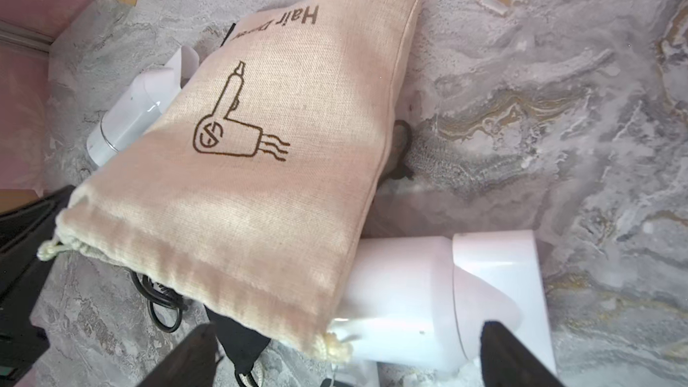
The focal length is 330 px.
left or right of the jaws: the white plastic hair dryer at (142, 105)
Left.
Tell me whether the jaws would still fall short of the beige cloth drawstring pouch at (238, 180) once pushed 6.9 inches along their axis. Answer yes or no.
No.
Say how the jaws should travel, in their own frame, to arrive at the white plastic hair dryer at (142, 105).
Left 8.4 inches, then down 1.0 inches, then forward 10.5 inches.
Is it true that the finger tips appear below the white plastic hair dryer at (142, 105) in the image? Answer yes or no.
Yes.
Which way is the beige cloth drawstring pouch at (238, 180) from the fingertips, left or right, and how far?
Left 2.7 inches.
